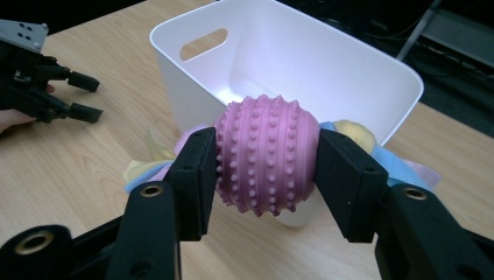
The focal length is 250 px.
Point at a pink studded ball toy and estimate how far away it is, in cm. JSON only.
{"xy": [266, 158], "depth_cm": 10.0}
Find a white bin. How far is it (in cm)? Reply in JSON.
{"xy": [326, 64], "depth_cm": 33.3}
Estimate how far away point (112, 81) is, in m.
0.439
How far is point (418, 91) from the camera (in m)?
0.242
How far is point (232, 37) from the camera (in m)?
0.375
